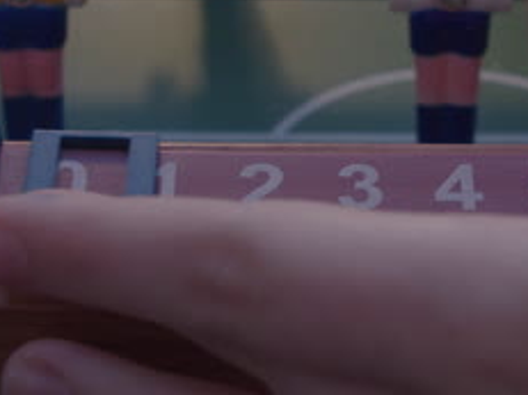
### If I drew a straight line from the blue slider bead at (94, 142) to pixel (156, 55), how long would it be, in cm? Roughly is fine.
20 cm

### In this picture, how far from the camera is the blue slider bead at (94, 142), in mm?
271 mm

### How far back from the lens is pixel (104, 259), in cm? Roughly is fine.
23 cm

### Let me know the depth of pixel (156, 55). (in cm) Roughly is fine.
47 cm

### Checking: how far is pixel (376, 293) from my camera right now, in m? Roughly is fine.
0.21 m

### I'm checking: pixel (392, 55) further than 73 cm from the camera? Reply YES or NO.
NO

